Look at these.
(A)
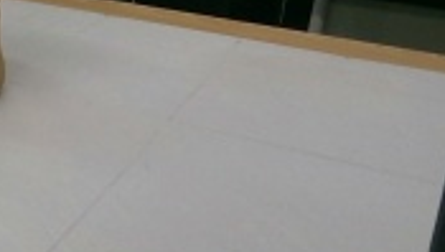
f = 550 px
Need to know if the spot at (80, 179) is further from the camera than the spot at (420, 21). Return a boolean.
false
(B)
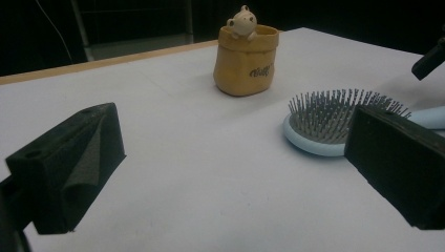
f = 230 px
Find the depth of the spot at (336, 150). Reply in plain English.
Roughly 0.262 meters.
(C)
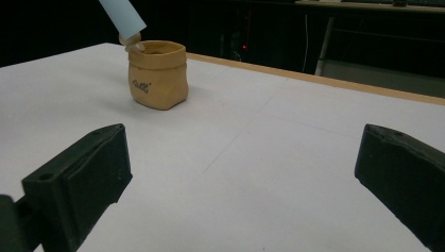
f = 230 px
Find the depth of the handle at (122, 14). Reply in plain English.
The handle at (122, 14) sits about 0.254 meters away.
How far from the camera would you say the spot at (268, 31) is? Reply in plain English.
Maybe 1.743 meters.
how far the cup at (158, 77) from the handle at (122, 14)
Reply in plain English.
About 0.080 meters, straight-line.
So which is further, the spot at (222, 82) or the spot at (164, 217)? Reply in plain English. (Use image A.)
the spot at (222, 82)
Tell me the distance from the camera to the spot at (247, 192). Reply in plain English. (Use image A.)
Roughly 0.272 meters.
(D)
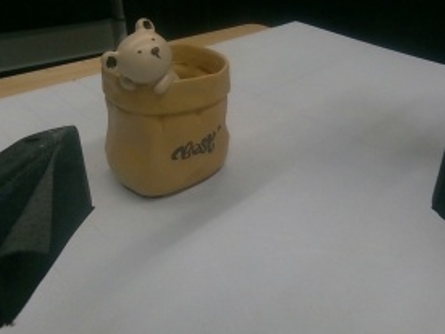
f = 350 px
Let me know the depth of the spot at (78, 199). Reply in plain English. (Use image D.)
About 0.081 meters.
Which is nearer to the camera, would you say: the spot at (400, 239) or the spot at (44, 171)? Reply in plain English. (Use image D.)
Pretty sure it's the spot at (44, 171).
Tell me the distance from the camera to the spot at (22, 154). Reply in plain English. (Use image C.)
Roughly 0.234 meters.
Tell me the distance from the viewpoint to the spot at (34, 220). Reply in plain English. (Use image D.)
0.068 meters or so.
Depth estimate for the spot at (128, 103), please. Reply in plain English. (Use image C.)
The spot at (128, 103) sits about 0.332 meters away.
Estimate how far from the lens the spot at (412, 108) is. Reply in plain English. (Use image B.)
About 0.389 meters.
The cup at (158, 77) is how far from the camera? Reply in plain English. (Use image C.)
That's 0.293 meters.
